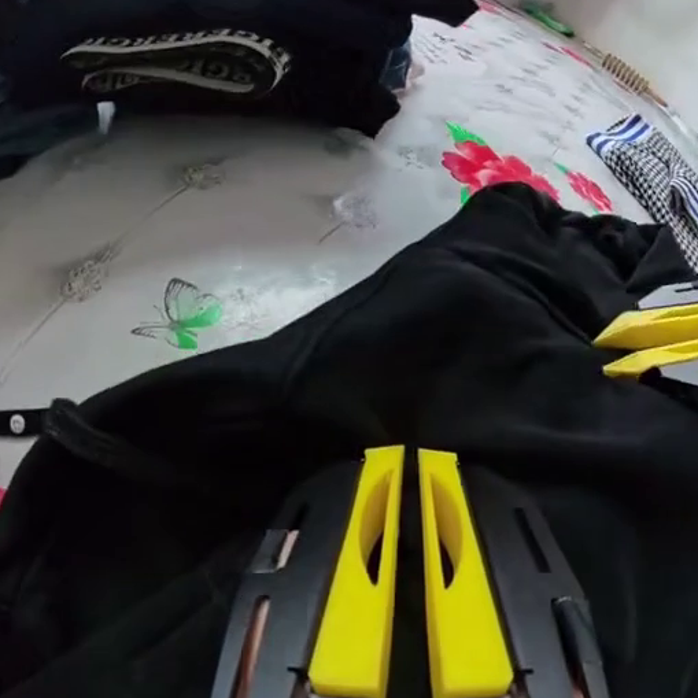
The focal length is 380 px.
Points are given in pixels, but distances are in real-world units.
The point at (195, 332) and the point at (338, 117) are 27.4 cm apart.
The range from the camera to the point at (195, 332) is 26.0 cm.
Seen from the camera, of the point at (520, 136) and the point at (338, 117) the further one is the point at (520, 136).
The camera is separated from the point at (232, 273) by 29.0 cm.
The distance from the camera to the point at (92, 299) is 26.1 cm.
